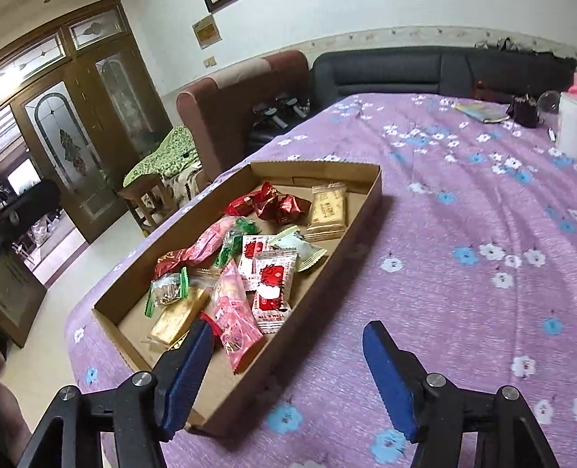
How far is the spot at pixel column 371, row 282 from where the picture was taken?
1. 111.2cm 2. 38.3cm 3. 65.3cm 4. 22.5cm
4.

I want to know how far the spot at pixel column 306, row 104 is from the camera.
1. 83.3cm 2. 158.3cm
2.

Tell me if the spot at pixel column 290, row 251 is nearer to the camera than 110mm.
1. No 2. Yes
1.

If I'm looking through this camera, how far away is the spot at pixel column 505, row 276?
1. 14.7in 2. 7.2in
2.

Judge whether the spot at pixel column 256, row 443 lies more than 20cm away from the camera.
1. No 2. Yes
1.

